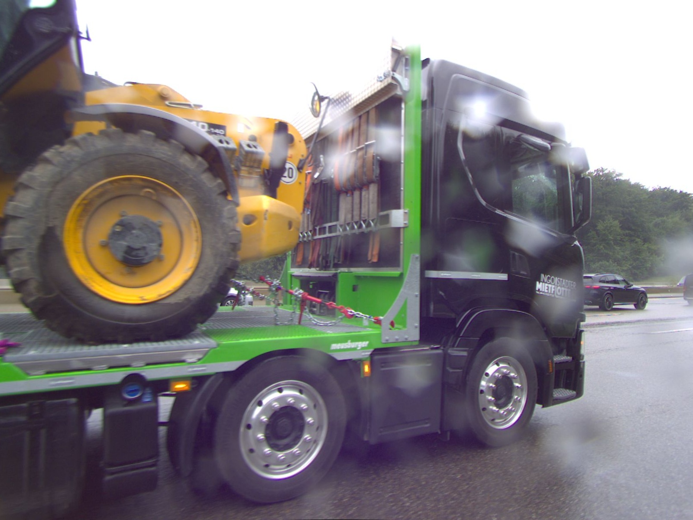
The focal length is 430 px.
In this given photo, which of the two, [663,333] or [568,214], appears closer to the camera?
[568,214]

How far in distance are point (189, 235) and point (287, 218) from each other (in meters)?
1.82

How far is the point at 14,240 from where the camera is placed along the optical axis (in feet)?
7.16

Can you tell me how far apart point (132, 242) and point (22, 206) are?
54cm

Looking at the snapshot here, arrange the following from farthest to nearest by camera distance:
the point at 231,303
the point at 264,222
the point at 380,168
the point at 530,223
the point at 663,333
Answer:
the point at 663,333, the point at 231,303, the point at 530,223, the point at 264,222, the point at 380,168

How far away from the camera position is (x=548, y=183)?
12.7 feet

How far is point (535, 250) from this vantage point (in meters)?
3.48

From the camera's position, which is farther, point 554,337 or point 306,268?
point 554,337

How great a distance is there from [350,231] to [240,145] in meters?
1.11

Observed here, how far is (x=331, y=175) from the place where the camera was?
3.45m

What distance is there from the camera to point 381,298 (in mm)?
3064

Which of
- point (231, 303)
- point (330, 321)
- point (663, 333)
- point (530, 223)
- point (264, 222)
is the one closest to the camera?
point (264, 222)

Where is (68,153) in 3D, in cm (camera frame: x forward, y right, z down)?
(218, -143, -53)

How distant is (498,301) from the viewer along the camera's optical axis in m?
3.38

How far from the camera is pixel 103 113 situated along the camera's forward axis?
260 cm

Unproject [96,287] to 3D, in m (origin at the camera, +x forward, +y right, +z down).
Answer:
(2.35, -1.39, 0.15)

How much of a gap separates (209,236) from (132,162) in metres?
0.83

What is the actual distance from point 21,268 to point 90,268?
1.04 ft

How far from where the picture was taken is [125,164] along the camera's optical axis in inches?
92.1

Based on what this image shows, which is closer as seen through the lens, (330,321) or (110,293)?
(110,293)

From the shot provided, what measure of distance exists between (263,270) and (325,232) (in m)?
1.69

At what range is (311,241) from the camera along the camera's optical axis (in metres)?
3.92

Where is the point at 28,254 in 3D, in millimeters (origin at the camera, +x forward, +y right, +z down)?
(2246, -1690, -27)
